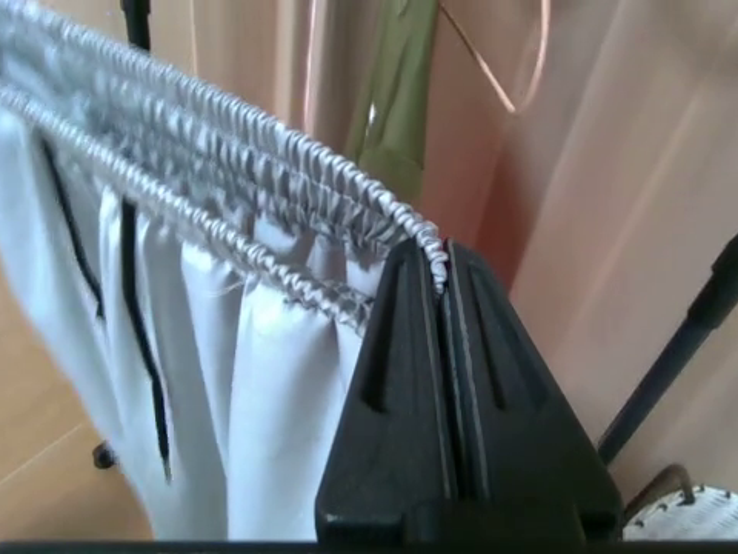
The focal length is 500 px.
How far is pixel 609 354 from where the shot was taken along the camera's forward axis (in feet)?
2.209

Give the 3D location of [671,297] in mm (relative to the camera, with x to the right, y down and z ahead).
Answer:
(374, 26, 590)

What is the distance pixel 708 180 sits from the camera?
50.2 cm

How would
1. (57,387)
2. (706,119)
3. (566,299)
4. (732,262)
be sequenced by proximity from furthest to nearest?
(57,387) → (566,299) → (706,119) → (732,262)

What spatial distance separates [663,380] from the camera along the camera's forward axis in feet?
1.301

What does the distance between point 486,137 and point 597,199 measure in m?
0.150

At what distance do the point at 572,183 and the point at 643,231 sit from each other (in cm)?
10.0

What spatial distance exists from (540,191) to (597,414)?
37.6 centimetres

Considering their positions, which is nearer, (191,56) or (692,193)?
(692,193)

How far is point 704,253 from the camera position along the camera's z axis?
54.3 centimetres

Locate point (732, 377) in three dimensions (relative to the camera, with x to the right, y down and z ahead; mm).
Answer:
(465, 129, 604)

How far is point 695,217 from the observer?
0.527 m

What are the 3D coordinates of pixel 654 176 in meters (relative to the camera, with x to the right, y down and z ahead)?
(0.313, -0.111, 0.526)

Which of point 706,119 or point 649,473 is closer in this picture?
point 706,119

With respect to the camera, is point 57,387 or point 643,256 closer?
point 643,256

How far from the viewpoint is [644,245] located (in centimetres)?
57.1

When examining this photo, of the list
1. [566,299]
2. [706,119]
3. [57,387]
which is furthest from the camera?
[57,387]

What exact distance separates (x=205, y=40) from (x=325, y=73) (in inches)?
6.97

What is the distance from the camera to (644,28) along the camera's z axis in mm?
460

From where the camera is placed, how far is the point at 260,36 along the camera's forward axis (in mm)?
652

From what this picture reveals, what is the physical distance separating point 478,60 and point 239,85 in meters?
0.329

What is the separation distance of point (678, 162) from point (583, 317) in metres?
0.241

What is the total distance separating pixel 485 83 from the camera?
0.561 m
